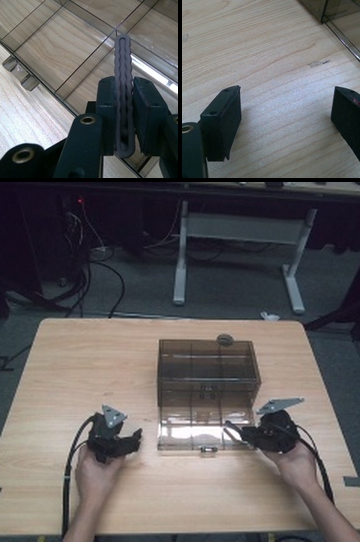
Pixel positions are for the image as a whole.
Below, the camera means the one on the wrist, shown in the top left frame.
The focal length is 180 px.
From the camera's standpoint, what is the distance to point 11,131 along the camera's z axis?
0.15 meters

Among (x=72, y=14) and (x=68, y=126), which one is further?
(x=72, y=14)

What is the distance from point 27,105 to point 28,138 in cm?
2.6

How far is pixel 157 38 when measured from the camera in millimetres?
145

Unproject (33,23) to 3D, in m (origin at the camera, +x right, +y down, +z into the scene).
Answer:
(-0.054, -0.064, 0.183)

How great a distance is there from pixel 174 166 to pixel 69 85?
0.10 m

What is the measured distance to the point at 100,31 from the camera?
161 millimetres

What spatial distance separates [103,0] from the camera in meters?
0.17

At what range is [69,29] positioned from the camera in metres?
0.17

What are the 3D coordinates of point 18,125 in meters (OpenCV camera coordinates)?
(-0.053, 0.028, 0.147)

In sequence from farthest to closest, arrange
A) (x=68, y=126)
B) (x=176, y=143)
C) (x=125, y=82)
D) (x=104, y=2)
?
(x=104, y=2) → (x=68, y=126) → (x=125, y=82) → (x=176, y=143)

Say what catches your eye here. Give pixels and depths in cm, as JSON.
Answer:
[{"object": "thin dark wavy strip", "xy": [124, 69], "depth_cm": 10.2}]

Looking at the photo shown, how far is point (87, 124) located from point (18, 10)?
173 mm

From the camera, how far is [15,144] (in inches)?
5.58

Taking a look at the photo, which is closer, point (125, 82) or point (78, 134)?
point (78, 134)

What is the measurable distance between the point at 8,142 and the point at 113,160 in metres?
0.08

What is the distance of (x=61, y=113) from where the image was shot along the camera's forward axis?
0.14 metres

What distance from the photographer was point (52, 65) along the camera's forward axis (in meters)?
0.16
